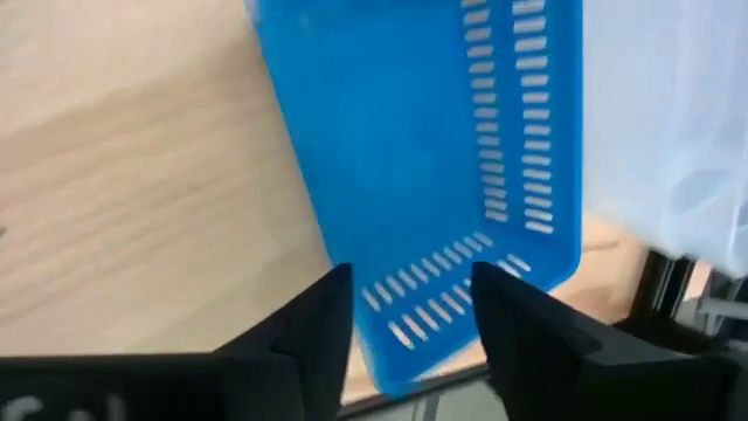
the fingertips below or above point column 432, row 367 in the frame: above
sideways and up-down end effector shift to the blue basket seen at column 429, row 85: 13mm right / 52mm up
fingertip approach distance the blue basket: 87mm
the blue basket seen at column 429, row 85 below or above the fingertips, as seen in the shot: above
